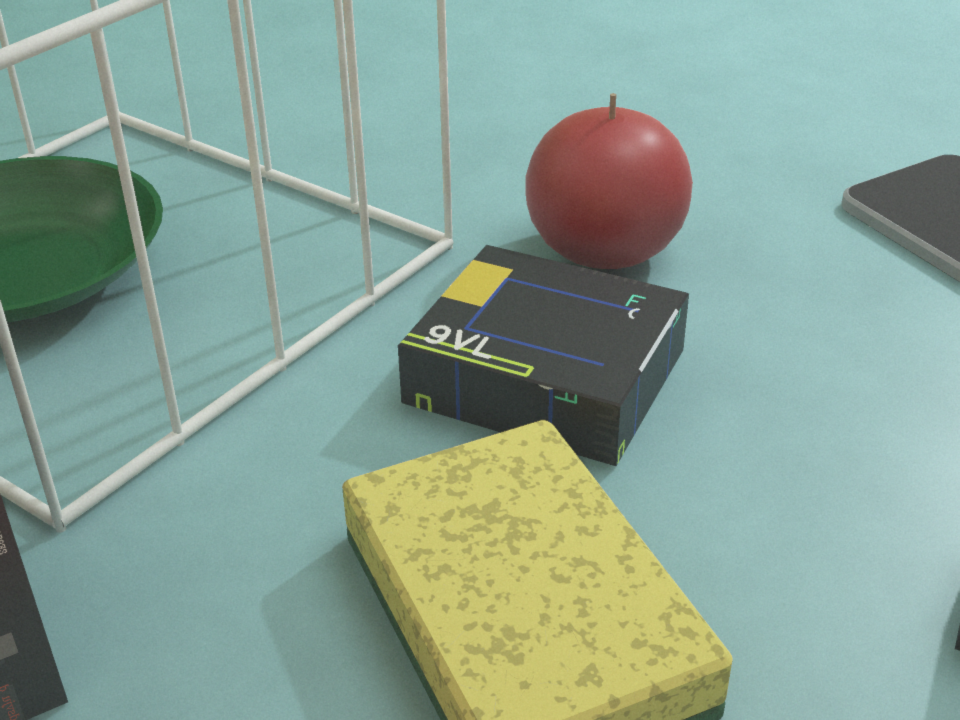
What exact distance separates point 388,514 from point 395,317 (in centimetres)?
14.2

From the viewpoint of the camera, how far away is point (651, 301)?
0.465 meters

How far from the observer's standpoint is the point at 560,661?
1.102 ft

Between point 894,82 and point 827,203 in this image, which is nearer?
point 827,203

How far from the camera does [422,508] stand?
38.3 centimetres

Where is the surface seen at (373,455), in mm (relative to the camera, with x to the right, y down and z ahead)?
(-37, 33, 441)

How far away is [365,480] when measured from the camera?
15.49 inches

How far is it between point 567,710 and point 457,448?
10.6cm

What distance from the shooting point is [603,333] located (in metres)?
0.450

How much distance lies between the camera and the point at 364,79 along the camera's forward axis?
2.255ft

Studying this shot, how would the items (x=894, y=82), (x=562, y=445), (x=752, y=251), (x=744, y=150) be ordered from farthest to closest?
(x=894, y=82)
(x=744, y=150)
(x=752, y=251)
(x=562, y=445)

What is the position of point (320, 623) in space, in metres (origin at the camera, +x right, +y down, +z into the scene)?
(-0.048, 0.079, 0.381)

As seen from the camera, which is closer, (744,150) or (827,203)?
(827,203)

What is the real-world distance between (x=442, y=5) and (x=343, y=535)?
0.207 metres

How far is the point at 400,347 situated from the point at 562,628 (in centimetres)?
13.8

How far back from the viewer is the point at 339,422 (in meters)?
0.456

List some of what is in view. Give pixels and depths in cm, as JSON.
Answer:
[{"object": "box", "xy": [545, 350], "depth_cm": 44.2}]

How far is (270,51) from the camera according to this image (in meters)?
0.719
